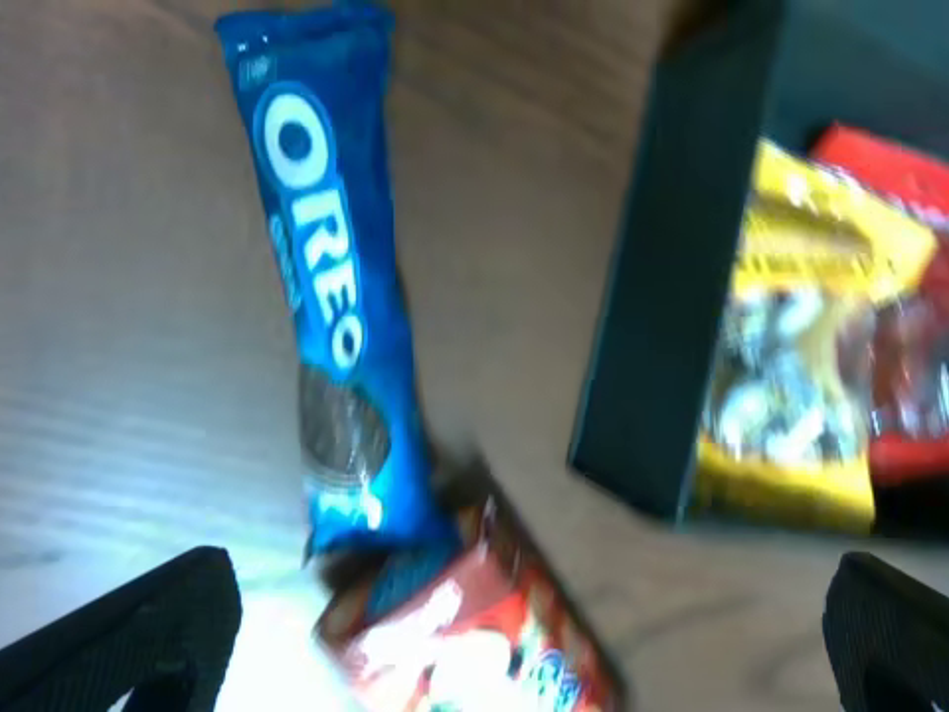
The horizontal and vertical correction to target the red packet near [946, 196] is 7.7 inches right and 0.4 inches up.
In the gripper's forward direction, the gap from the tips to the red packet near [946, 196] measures 8.9 inches.
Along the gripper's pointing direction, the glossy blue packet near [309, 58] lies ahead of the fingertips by 5.7 inches.
